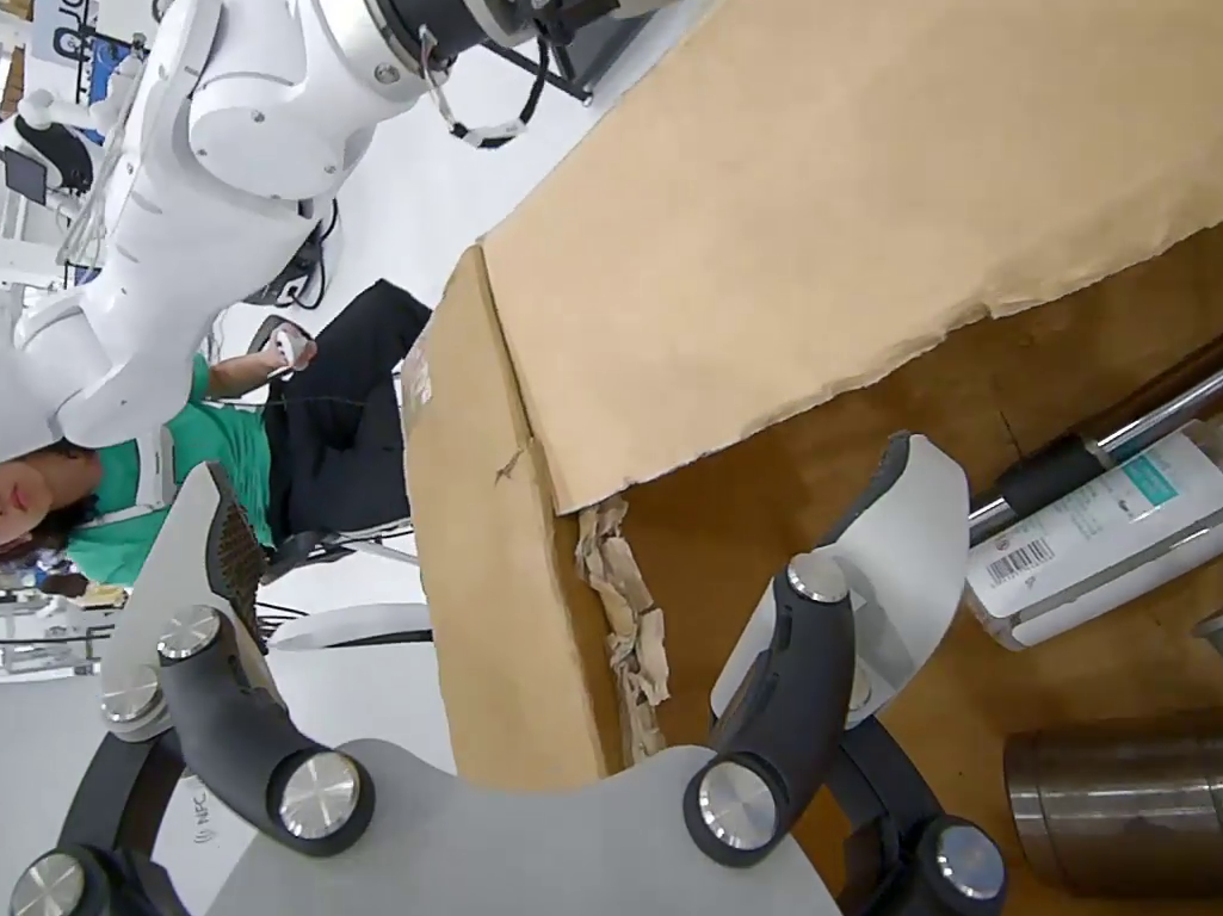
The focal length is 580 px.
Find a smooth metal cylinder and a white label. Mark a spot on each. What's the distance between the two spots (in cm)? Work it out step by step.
Smooth metal cylinder: at (1083, 833), depth ~ 17.5 cm
White label: at (1162, 491), depth ~ 17.0 cm
Difference in the image plane ~ 11.9 cm
Depth difference = 17.5 - 17.0 = 0.5 cm
Total distance = sqrt(difference in the image plane**2 + depth difference**2) = sqrt(11.9**2 + 0.5**2) = 11.9 cm
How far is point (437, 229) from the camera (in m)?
1.949
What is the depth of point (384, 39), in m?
0.247
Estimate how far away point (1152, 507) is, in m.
0.171
